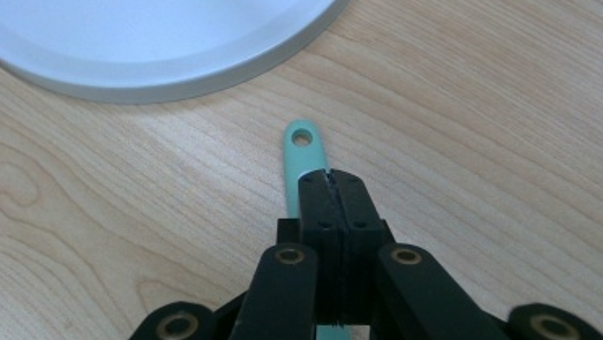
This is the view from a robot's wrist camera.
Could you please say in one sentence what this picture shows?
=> A black gripper is positioned over a teal handle with a hole in its end, lying on a wood-grain surface near a round, pale grey-white object.
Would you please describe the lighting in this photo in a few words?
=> Soft and slightly dim.
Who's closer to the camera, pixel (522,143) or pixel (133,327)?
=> pixel (133,327)
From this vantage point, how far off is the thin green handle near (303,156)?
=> 0.136 meters
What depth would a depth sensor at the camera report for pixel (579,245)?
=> 0.131 meters
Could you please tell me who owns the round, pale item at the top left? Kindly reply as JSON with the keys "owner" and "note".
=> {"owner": null, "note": "The photo can't show who owns it."}
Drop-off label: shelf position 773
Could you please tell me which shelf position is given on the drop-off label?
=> The label gives shelf position 773.
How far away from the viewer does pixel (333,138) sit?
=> 0.145 meters
